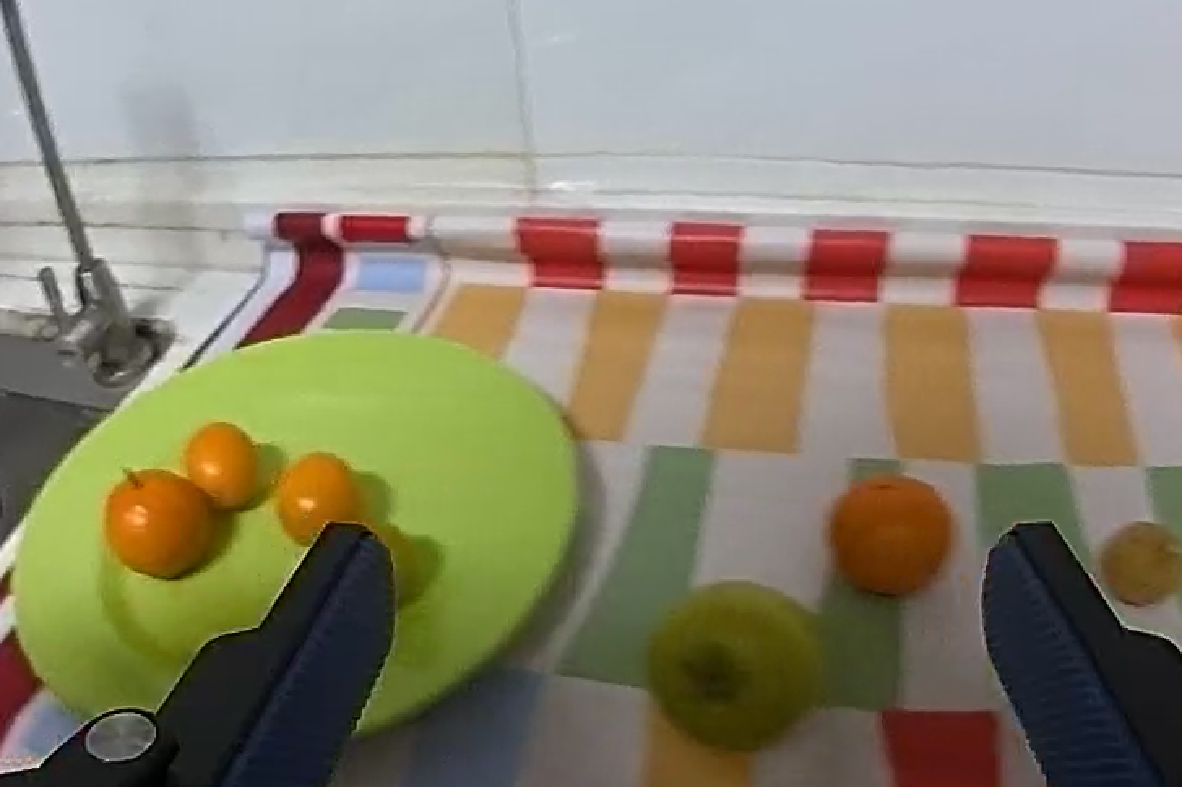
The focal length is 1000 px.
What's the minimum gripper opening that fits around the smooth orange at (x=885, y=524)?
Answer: Just about 4.0cm.
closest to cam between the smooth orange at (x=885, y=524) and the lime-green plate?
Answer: That's the smooth orange.
